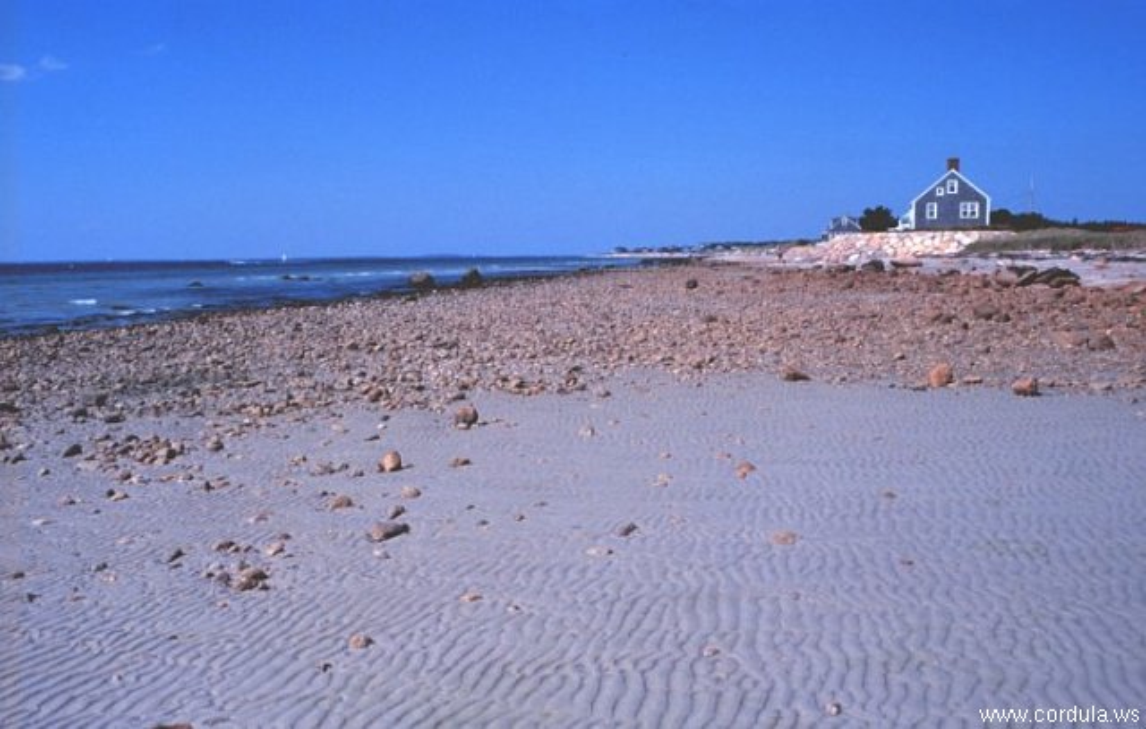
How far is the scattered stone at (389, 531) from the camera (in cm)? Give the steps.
Edge pixels: (367, 534), (410, 527)
Physical span ≈ 29.9 cm
Span in the image = √((410 - 367)² + (534 - 527)²) = 44 px
Focal length ≈ 940 px
Distance = focal length · physical span / span in the image = 940 · 29.9 / 44 = 638.8 cm
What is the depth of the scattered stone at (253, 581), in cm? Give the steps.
Edge pixels: (233, 579), (268, 579)
Physical span ≈ 21.4 cm
Span in the image = 268 - 233 = 35 px
Distance = focal length · physical span / span in the image = 940 · 21.4 / 35 = 574.7 cm
